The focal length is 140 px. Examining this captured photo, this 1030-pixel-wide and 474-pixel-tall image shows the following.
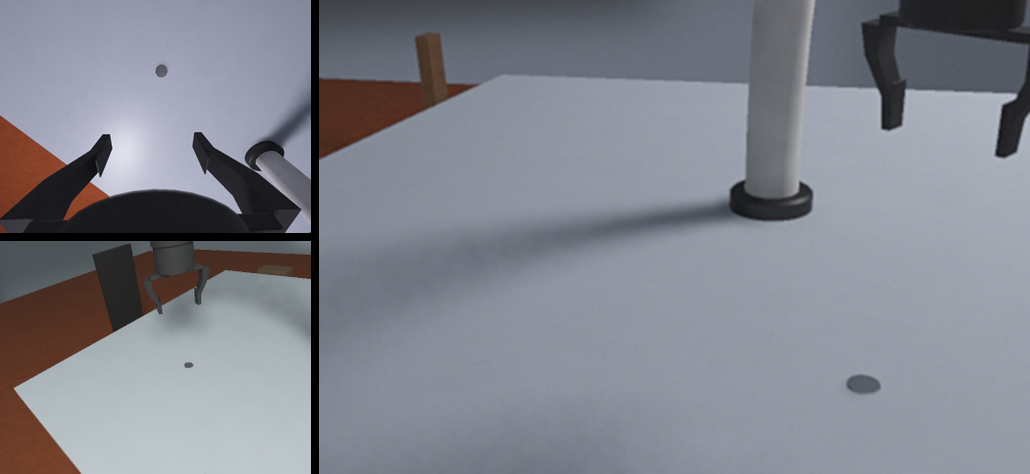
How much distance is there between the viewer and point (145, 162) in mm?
361

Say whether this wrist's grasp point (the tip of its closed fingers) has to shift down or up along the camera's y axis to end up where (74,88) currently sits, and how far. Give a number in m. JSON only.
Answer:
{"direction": "up", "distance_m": 0.076}

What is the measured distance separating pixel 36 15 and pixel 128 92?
0.593 ft

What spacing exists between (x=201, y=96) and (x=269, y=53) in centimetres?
14.2

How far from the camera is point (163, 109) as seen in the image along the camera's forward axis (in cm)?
29.4

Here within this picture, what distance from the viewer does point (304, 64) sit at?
266 mm

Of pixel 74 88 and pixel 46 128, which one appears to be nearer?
pixel 74 88

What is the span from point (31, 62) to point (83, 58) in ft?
0.301

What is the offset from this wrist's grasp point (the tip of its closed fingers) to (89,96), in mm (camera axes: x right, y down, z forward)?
(-131, -61, 155)

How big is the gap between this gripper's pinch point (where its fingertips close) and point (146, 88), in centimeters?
17.2

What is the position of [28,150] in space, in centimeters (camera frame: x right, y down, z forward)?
(-128.6, 34.7, 137.3)

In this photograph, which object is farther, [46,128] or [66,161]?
[66,161]

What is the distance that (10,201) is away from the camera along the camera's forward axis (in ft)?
5.605

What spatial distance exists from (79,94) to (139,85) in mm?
122

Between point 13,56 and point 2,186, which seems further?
point 2,186

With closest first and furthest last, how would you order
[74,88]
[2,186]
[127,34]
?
1. [127,34]
2. [74,88]
3. [2,186]

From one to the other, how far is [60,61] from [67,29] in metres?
0.055

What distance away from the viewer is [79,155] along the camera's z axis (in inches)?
13.36

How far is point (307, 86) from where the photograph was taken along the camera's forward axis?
0.287 m

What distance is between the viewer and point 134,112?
29.3 cm

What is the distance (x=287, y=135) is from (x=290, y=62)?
186mm

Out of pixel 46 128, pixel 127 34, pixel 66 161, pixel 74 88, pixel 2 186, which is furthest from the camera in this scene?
pixel 2 186

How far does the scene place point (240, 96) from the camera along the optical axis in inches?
11.40

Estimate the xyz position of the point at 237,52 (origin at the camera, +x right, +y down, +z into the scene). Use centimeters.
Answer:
(15.0, -11.9, 24.9)

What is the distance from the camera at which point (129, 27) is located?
8.84 inches

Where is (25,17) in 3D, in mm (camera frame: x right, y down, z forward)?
(-202, -154, 212)
